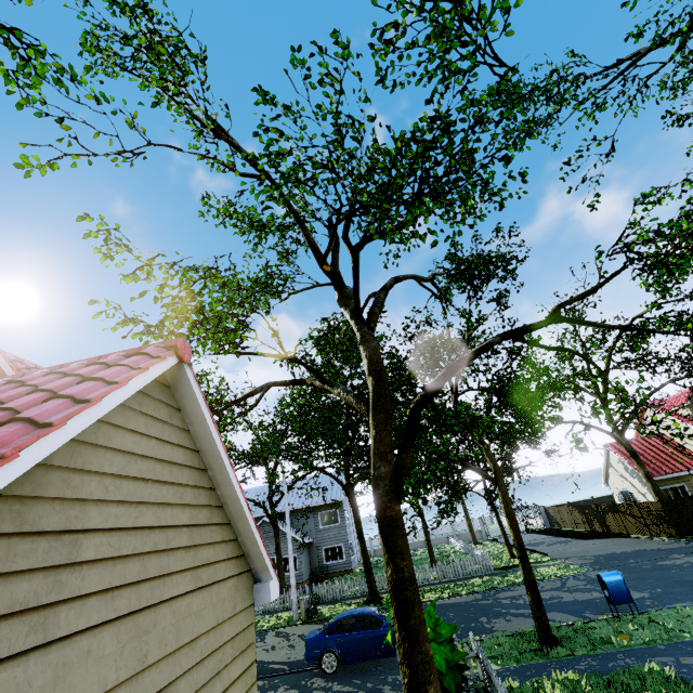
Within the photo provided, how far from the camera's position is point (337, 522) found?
109 feet

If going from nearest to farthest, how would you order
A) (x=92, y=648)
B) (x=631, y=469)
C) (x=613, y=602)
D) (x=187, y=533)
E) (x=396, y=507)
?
(x=92, y=648)
(x=187, y=533)
(x=396, y=507)
(x=613, y=602)
(x=631, y=469)

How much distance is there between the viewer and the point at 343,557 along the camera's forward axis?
31.9 m

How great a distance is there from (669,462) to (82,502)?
130 feet

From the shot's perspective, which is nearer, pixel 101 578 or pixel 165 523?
pixel 101 578

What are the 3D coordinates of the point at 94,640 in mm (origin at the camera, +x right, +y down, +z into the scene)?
(-2156, 2517, 2967)

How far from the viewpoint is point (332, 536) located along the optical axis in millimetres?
32719

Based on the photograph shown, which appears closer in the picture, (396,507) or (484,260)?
(396,507)

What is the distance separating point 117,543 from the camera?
3.41 metres

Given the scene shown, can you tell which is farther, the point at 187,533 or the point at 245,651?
the point at 245,651

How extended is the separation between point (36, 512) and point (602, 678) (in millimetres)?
11549

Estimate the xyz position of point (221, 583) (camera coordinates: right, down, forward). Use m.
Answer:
(-1.84, 3.48, 5.10)

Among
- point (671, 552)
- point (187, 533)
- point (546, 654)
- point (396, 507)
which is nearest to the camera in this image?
point (187, 533)

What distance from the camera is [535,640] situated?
10852 mm

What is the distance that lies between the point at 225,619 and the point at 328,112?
24.6ft

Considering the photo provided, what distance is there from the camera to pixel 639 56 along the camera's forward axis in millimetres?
19797

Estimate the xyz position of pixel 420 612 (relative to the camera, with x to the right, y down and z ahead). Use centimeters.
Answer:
(102, 364, 475)

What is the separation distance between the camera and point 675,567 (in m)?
16.0

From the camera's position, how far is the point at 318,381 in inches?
307

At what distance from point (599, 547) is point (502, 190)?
28.1 metres

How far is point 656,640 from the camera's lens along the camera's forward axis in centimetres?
955

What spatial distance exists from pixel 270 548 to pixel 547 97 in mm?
41086

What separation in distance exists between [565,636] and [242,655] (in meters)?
10.8
